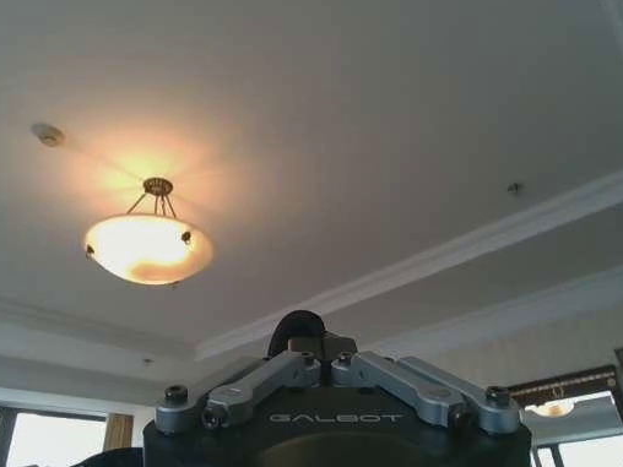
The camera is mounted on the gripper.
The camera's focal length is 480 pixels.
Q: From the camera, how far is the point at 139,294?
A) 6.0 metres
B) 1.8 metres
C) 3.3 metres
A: C
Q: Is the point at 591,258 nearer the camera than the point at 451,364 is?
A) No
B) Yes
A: B
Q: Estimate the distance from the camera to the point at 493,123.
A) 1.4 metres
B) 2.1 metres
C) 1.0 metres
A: B
